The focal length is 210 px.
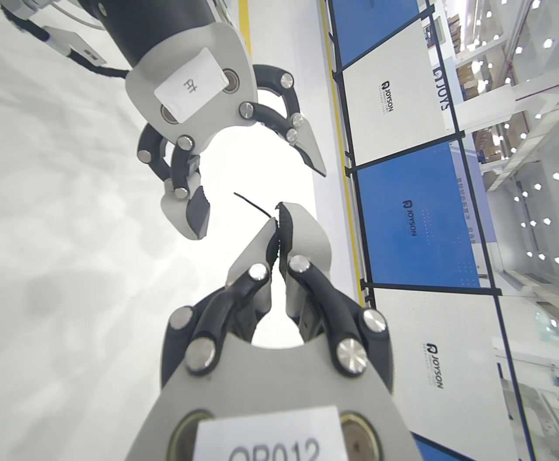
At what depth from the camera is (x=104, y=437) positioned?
0.190 metres

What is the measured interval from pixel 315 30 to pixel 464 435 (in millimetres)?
4300

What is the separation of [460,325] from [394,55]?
2.837m

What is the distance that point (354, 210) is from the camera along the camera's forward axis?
2448mm

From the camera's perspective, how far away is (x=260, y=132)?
0.444 m

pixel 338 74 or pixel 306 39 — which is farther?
pixel 338 74

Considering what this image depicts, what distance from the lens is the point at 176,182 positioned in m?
0.134

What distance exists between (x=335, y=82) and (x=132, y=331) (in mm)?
3250

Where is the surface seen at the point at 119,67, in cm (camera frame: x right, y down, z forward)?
(-21.1, -19.7, 24.8)

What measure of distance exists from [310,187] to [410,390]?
248.1 cm

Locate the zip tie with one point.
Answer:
[252,204]

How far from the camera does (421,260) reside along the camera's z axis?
193.5 centimetres

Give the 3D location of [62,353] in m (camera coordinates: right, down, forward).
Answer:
(-0.207, 0.125, 0.179)

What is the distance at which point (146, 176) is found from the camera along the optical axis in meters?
0.256

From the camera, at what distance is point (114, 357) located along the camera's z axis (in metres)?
0.206

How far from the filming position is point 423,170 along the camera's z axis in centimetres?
198.1

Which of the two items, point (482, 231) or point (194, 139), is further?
point (482, 231)

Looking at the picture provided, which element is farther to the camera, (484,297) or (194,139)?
(484,297)
